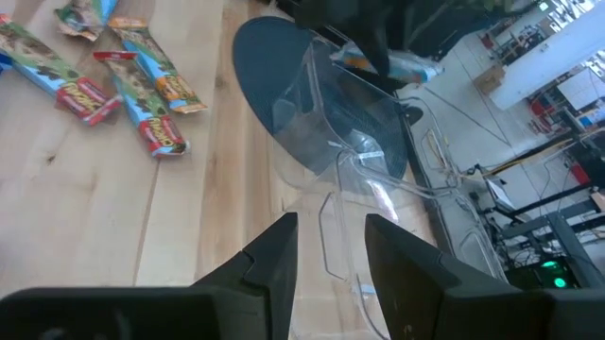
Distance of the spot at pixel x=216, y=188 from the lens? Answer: 0.315 meters.
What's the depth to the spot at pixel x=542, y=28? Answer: 4.046 meters.
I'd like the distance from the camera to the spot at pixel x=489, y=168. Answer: 3.367 meters.
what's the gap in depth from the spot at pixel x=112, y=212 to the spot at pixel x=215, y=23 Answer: 0.213 meters.
